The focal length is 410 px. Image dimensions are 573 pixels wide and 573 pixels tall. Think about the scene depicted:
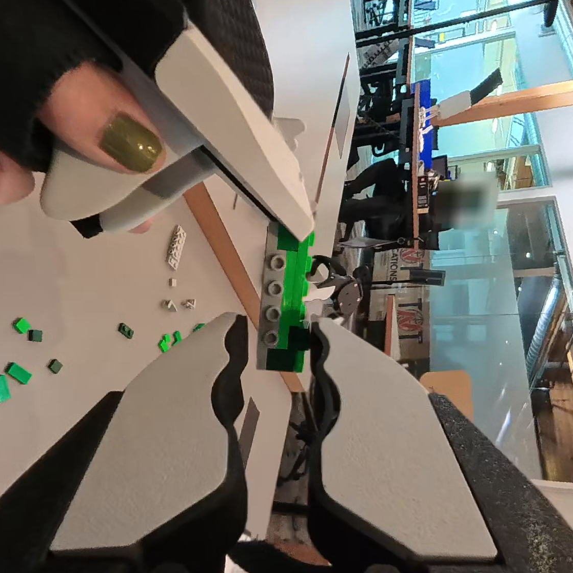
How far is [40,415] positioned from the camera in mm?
276

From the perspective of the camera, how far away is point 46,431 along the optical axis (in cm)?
27.8

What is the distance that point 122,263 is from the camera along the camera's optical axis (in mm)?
373

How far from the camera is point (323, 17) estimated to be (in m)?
1.043

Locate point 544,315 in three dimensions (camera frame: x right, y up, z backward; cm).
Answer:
(278.6, -38.8, -456.6)

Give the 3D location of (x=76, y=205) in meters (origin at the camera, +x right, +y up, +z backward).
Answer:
(-0.058, 0.020, -0.116)

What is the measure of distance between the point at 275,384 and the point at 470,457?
66.0 cm

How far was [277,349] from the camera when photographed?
136mm

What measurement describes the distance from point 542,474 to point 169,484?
14.399ft

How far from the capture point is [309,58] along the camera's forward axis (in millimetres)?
912

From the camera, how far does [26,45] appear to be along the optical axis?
96mm

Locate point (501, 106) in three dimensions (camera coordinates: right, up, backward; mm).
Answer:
(2311, 1850, -4928)

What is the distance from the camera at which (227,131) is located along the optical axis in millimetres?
108

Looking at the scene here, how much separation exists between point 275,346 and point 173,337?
32.6 centimetres

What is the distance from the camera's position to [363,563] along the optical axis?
0.062m
